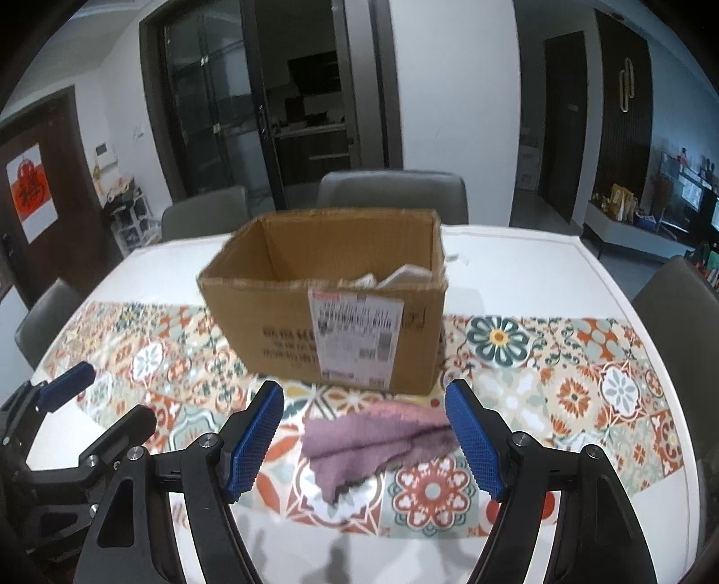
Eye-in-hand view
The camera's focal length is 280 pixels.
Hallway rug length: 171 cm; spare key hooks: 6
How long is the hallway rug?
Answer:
171 cm
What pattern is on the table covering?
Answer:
It has a patchwork of colorful floral and geometric tiles.
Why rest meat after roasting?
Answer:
Resting lets the juices settle so less is lost when the meat is cut.
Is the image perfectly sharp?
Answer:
No, it looks somewhat soft and grainy, especially in the background.
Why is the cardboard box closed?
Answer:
It isn't; the box is open.
Work out how far the cardboard box seen at (328, 309) is from the camera's viewpoint. A rough figure will do. Reply in plain English.
Answer:
About 9 inches from the camera.
